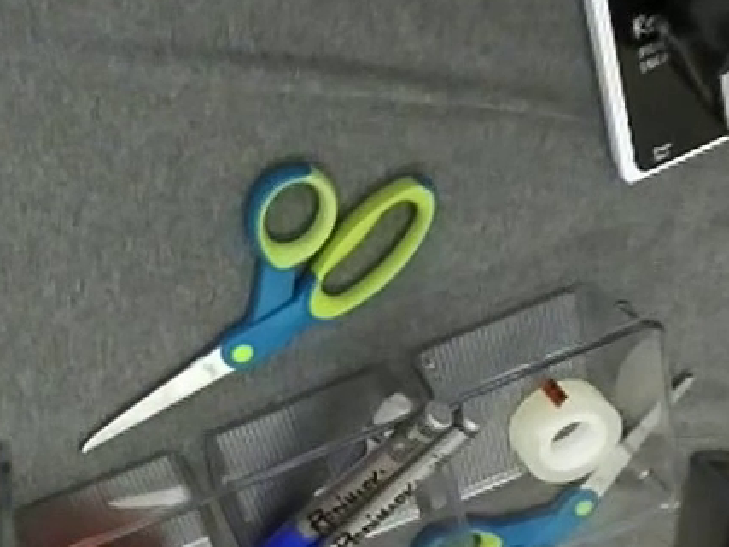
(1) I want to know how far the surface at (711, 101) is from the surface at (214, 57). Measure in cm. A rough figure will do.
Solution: About 20 centimetres, straight-line.
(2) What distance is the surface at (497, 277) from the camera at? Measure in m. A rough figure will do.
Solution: Around 0.64 metres.
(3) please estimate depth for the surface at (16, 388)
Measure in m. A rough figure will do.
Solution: 0.58 metres from the camera.
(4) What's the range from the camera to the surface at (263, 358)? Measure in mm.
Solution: 611 millimetres, roughly.
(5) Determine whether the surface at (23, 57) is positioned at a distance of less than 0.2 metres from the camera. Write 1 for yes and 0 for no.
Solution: 0
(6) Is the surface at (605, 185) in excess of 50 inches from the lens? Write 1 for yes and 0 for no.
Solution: 0
